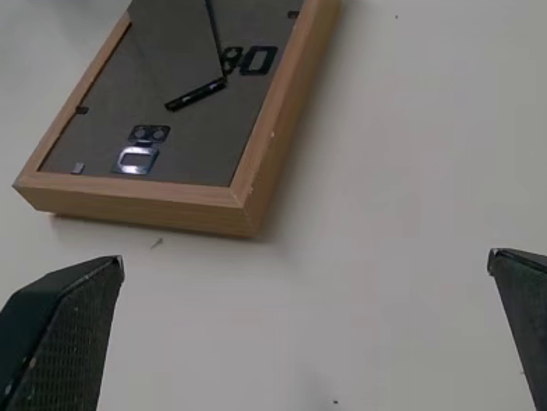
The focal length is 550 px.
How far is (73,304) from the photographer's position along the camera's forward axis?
0.248 ft

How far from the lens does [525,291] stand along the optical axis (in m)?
0.09

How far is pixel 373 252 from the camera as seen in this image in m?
0.20

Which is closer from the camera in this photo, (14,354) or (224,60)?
(14,354)

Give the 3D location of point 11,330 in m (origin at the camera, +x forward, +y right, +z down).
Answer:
(0.067, -0.033, 0.016)

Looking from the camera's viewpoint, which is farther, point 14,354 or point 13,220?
point 13,220

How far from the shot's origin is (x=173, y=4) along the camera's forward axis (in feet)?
0.95

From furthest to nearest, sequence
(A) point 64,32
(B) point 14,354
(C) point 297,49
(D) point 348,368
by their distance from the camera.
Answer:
1. (A) point 64,32
2. (C) point 297,49
3. (D) point 348,368
4. (B) point 14,354

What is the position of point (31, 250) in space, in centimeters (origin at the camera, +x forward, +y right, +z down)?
(24.8, -11.1, 2.0)

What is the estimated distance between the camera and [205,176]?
0.21 meters

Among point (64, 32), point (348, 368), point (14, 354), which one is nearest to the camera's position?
point (14, 354)

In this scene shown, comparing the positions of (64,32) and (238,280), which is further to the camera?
(64,32)

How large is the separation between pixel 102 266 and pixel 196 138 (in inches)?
5.45

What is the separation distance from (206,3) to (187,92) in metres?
0.07

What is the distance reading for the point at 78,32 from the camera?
35.5 centimetres

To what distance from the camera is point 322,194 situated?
221 millimetres

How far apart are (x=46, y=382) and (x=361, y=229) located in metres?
0.15

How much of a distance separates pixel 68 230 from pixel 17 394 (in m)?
0.20

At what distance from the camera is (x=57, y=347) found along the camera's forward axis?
0.227 ft

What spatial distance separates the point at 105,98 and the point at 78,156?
1.44 inches

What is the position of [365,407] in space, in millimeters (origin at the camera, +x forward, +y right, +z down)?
(166, 28, 61)

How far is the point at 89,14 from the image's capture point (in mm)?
365
